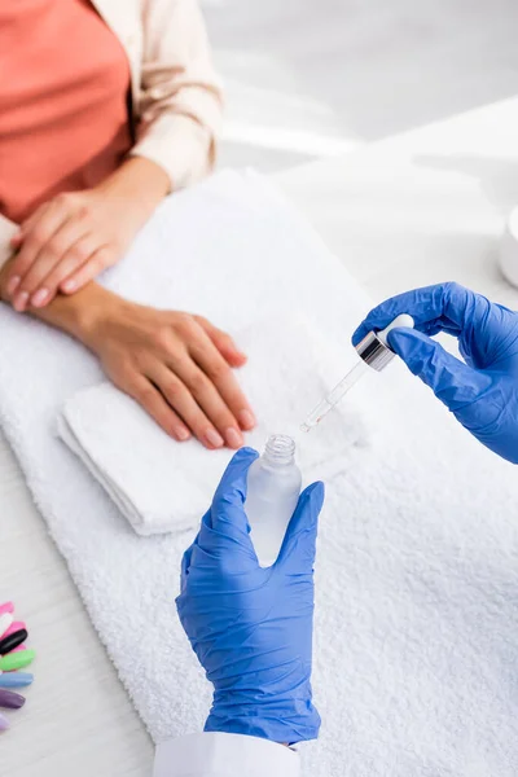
How far is the glass dropper seen at column 368, row 359 from where the picture was taken, in cm? Answer: 98.0
How far from the camera would you say the surface at column 429, row 193 is, in cm? Answer: 132.2
Now determine: the surface at column 220, row 286 or the blue latex glove seen at column 254, row 614, which is farther from the camera? Answer: surface at column 220, row 286
Tell me the distance from the camera to the white bottle seen at column 272, row 496. I need it in cm. Answer: 95.6
Could you estimate how far the bottle cap seen at column 380, row 343 is from the camera, in cm? Answer: 97.4
